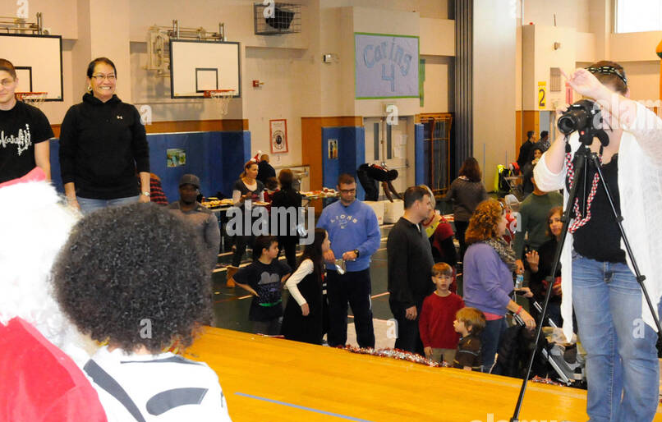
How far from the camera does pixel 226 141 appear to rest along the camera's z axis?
16.0 m

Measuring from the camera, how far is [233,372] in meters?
5.33

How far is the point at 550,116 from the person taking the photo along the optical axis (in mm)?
24707

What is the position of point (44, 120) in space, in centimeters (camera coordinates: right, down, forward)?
(-172, -55, 533)

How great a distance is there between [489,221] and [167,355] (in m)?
4.85

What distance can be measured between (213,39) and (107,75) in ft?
33.2

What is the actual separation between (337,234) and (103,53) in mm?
7283

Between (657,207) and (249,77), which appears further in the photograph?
(249,77)

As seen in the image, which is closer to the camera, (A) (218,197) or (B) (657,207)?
(B) (657,207)

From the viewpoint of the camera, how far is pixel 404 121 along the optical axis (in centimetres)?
2001

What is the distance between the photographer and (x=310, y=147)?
696 inches

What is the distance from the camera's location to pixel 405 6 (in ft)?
65.6

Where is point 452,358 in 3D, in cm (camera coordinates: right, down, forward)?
(83, 101, 620)

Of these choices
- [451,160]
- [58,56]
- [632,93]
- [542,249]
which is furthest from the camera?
[632,93]

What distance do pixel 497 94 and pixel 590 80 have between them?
19329 mm

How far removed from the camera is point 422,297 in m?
6.90

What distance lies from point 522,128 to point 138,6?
1246cm

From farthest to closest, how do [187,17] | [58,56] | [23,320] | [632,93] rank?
[632,93] > [187,17] > [58,56] > [23,320]

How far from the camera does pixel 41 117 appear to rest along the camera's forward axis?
17.7 ft

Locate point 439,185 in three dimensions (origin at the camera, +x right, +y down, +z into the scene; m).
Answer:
(2.59, -0.61, 21.82)

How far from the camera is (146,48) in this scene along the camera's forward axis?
47.5ft

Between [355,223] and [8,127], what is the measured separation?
3158mm

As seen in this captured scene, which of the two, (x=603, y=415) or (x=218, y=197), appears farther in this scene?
(x=218, y=197)
